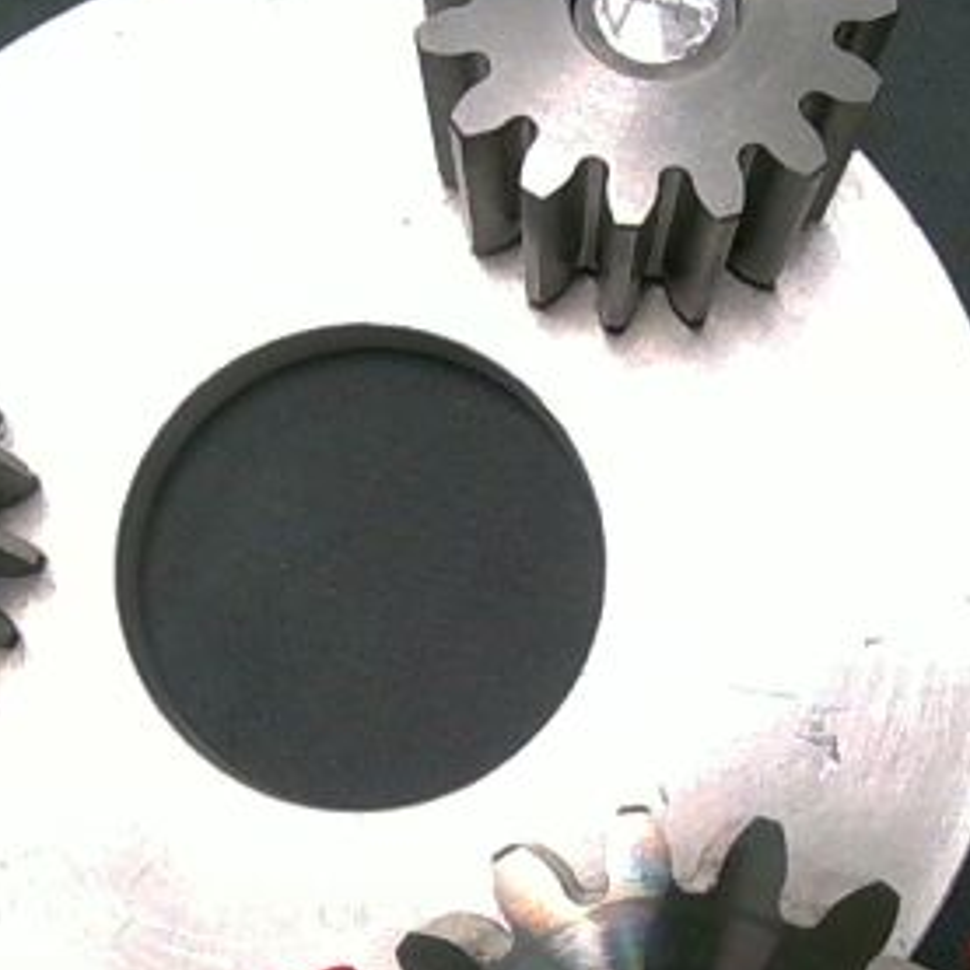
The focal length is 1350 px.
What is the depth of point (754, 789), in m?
0.142
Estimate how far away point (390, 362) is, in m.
0.151
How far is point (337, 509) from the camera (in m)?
0.149
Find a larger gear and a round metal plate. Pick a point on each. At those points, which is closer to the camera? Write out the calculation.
Larger gear: at (653, 36), depth ~ 12.1 cm
Round metal plate: at (176, 183), depth ~ 14.6 cm
Compare the depths: 12.1 < 14.6
Closer to the camera: larger gear
